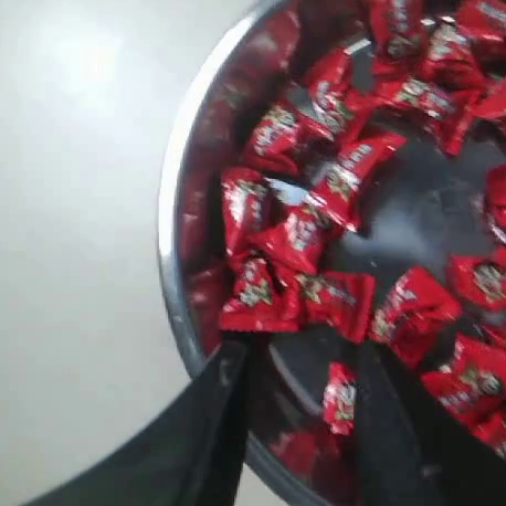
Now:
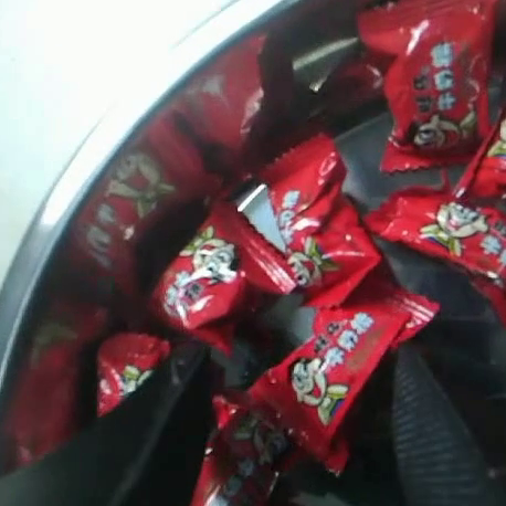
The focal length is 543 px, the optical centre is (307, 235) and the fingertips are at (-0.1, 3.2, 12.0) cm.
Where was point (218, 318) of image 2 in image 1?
[289, 148]
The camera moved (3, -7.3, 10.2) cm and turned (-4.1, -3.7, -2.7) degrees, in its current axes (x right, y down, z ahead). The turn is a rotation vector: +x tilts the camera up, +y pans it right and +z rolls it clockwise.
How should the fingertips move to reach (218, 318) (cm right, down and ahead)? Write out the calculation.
In image 1: (289, 148)
Lens distortion: small
With the camera's turn undone = (289, 148) rotated by (4.1, 3.7, 2.7) degrees = (329, 108)
Shift in y = 108 - 318 = -210 px
Pixels from centre = 108 - 235 = -127 px
Depth = (focal length * move down - pixels from centre * move ahead) / shift = (543 * (-7.3) - (-127) * 10.2) / (-210) = (-3963.9 - (-1295.4)) / (-210) = -2668.5 / (-210) = 12.7 cm
Right of the camera = (x - centre x) * depth / focal length = (218 - 307) * 12.7 / 543 = -2.1 cm
Down from the camera = (y - centre y) * depth / focal length = (318 - 235) * 12.7 / 543 = 1.9 cm
From the fingertips = (right, down, depth) - fingertips = (-2.1, 1.9, 12.7) - (-0.1, 3.2, 12.0) = (-2.0, -1.3, 0.7) cm
Between the fingers? maybe
